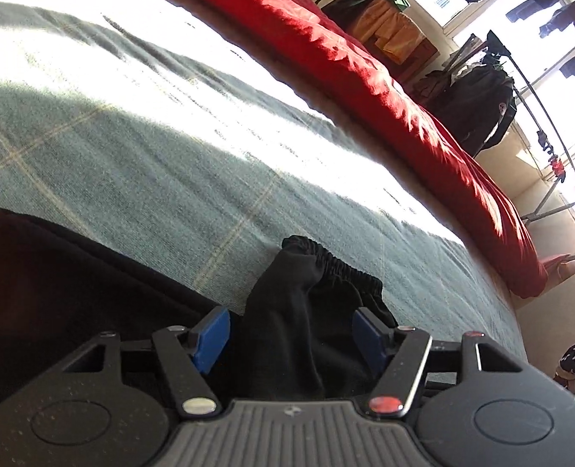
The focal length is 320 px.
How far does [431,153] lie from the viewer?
2.205ft

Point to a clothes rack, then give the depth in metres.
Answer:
(548, 118), 1.368 metres

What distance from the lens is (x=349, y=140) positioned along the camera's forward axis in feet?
1.858

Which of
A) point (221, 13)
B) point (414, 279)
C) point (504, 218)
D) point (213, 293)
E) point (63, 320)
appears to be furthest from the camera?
point (504, 218)

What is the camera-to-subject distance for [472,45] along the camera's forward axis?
5.123ft

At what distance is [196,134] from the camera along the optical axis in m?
0.285

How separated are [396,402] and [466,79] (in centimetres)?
199.9

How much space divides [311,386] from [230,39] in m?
0.578

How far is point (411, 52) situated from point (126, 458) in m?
1.897

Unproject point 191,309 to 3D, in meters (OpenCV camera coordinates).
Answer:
(-0.055, 0.043, 0.170)

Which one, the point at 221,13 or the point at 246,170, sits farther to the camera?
the point at 221,13

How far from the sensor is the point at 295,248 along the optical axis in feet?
0.829

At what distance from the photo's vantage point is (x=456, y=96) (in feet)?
4.857

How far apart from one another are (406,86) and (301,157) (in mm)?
1692

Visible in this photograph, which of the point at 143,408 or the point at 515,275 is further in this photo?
the point at 515,275

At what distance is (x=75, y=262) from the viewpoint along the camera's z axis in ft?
0.424

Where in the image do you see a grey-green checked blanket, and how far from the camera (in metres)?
(160, 164), 0.236 metres

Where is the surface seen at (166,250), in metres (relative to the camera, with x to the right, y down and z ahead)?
(-0.080, 0.011, 0.199)

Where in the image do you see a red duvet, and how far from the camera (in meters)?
[380,79], 0.655 meters

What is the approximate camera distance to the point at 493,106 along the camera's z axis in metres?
1.262
